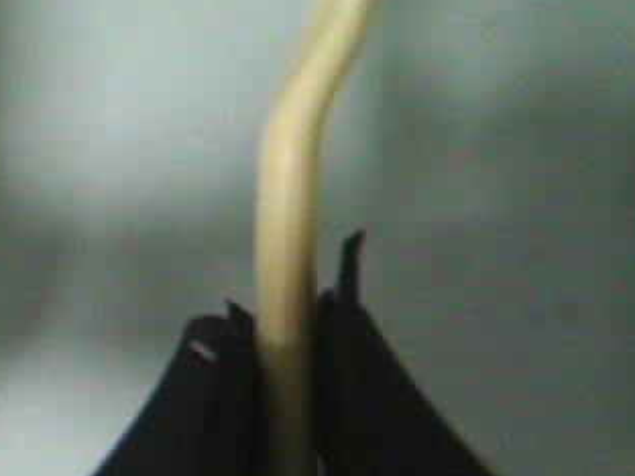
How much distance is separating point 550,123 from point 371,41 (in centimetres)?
2.7

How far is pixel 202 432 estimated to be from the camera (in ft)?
0.29

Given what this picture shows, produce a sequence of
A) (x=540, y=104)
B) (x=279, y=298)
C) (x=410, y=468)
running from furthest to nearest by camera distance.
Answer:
1. (x=540, y=104)
2. (x=279, y=298)
3. (x=410, y=468)

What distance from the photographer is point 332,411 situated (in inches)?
3.71

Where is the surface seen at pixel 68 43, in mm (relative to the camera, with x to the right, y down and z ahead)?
(-35, -27, 137)

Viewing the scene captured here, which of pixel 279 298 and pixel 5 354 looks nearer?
pixel 279 298

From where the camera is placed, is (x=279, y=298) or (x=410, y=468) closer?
(x=410, y=468)

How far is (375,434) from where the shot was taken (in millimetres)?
88

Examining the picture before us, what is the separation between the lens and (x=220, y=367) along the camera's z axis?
10.0cm

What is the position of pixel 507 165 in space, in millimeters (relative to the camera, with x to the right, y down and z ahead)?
(26, -10, 139)

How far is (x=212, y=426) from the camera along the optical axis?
0.09 metres

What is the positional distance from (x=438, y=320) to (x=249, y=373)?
0.163ft

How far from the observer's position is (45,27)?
137 millimetres

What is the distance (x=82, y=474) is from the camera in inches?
5.97

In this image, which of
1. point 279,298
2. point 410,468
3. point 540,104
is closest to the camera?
point 410,468

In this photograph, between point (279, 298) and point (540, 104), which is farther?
point (540, 104)

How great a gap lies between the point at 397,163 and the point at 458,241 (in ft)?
0.04

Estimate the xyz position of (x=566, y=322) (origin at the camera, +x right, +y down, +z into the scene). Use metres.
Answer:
(0.034, 0.011, 0.143)

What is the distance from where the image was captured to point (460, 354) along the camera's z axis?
14.5cm

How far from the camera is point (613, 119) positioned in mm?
137

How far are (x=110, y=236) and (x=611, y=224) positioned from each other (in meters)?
0.07

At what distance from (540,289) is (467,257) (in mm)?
11

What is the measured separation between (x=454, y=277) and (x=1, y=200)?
0.07m
